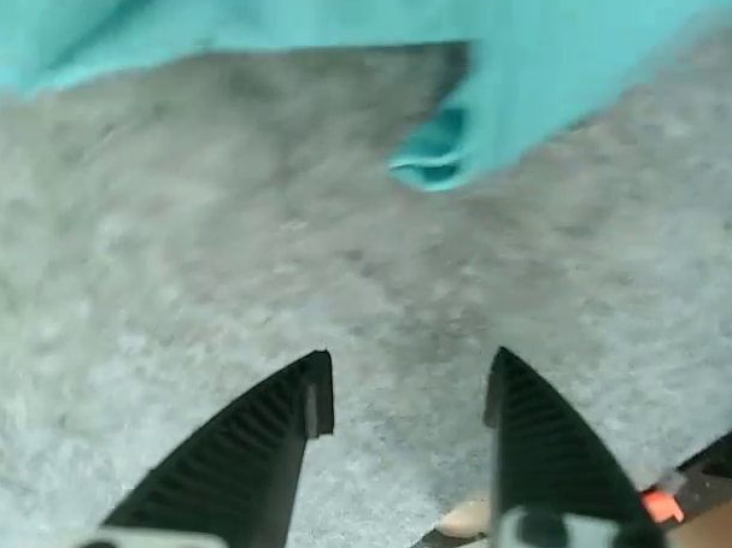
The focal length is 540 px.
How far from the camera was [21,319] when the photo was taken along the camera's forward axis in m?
0.173

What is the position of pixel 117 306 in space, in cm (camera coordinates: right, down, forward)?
(-7.9, 1.0, 17.3)

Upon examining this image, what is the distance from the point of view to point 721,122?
157 millimetres

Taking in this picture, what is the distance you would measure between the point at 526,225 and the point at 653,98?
4.8 cm

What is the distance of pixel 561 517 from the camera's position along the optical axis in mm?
76

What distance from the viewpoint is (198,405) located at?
196 mm

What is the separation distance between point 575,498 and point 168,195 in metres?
0.128

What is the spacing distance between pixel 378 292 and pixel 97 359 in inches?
3.82

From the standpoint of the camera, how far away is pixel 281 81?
0.142 meters

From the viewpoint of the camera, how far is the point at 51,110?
14.2 centimetres

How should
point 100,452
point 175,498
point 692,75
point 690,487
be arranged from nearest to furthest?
point 175,498, point 692,75, point 100,452, point 690,487

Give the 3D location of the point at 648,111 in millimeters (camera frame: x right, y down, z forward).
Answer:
(79, -46, 154)

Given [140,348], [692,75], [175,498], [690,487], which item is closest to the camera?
[175,498]

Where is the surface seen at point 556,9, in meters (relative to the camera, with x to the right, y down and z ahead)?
(0.044, -0.062, 0.128)

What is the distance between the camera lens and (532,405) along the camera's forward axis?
10.8 cm

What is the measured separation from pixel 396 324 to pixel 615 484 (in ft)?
0.341

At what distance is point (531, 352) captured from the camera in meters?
0.195

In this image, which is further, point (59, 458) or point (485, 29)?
point (59, 458)

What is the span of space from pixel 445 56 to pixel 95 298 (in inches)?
4.99

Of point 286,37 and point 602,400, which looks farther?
point 602,400

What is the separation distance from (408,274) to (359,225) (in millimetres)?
23

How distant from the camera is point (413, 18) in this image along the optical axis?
0.422ft

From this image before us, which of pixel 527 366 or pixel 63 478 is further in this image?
pixel 63 478
